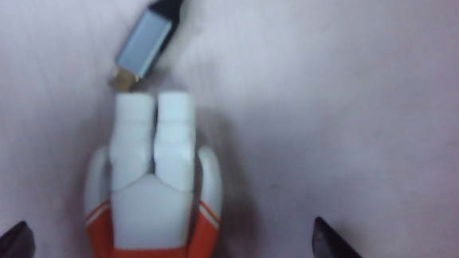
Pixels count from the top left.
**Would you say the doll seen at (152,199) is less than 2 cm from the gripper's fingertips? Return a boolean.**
true

